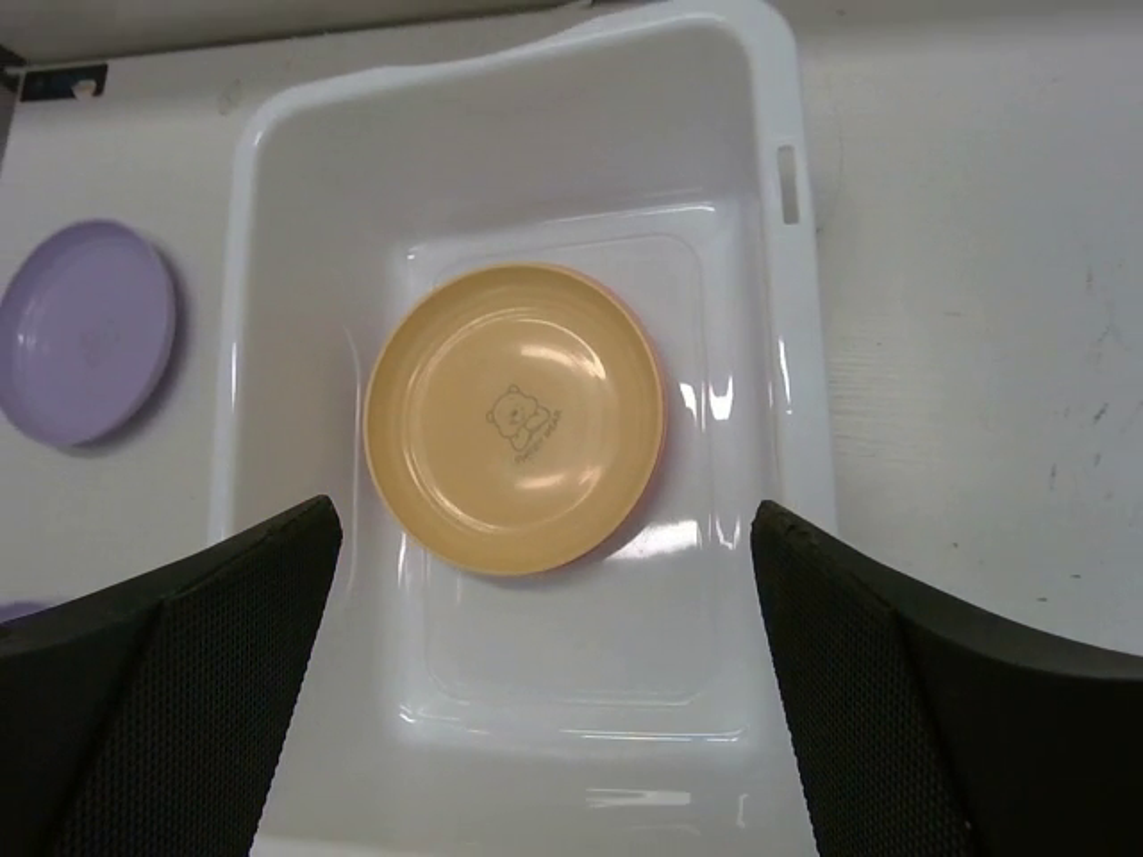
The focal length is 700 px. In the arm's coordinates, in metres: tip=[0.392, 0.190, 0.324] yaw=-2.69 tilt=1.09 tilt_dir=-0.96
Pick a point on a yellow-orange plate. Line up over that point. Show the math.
Yellow-orange plate: pixel (518, 411)
Where the gripper would land: (704, 548)
Error right in the picture: about -0.115 m
Error up in the picture: about 0.088 m
Picture right, in the arm's axes = (cos(yaw), sin(yaw)) = (cos(-2.69), sin(-2.69)) = (-0.900, -0.436)
Picture up, in the arm's axes = (-sin(yaw), cos(yaw)) = (0.436, -0.900)
Move = error right * picture right + error up * picture up = -0.115 * (-0.900, -0.436) + 0.088 * (0.436, -0.900) = (0.142, -0.029) m
New position = tip + move = (0.392, 0.190) + (0.142, -0.029) = (0.534, 0.161) m
Length of the move = sqrt(0.142^2 + (-0.029)^2) = 0.145 m
Lined up to begin with (within 0.02 m)? 0.145 >= 0.02, so no
